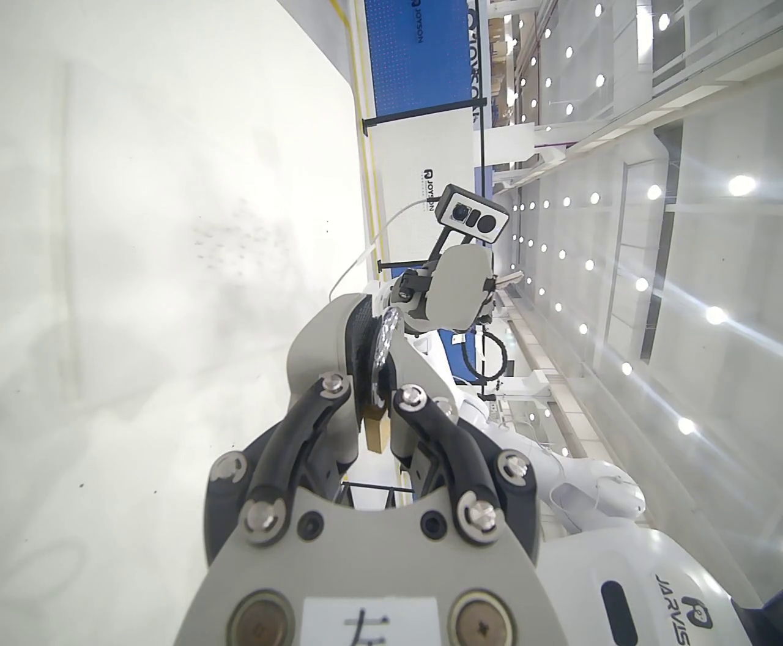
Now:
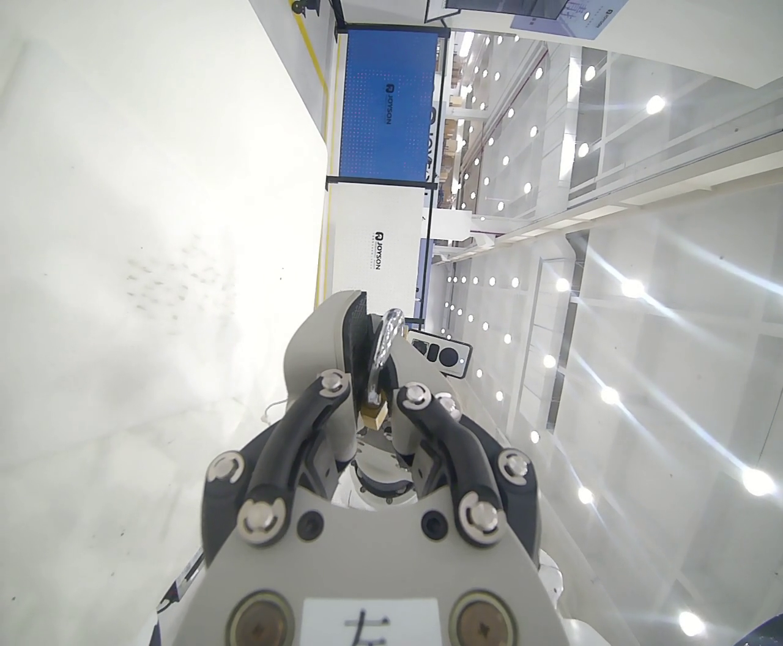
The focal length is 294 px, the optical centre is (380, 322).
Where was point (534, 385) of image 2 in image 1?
[624, 313]
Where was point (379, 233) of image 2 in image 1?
[428, 171]
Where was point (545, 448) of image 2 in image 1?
[639, 379]
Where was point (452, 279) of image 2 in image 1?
[519, 207]
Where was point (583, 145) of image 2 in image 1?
[663, 17]
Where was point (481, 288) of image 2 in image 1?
[554, 211]
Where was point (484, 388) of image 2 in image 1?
[564, 323]
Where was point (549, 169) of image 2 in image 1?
[623, 53]
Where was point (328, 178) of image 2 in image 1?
[365, 122]
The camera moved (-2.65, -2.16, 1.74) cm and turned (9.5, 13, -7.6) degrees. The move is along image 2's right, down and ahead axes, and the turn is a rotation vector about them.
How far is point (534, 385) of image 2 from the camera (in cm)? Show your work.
Match in image 1: (624, 313)
Lens distortion: too large to triangulate
Depth by eye ≈ 505.4 cm
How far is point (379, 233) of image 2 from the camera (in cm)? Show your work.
Match in image 1: (428, 171)
Lens distortion: small
Corrected for the turn = (428, 171) rotated by (-9.5, -13, 7.6) degrees = (375, 233)
Parallax in x = 375 - 379 = -4 px, too small to triangulate
Depth by eye ≈ 287.8 cm
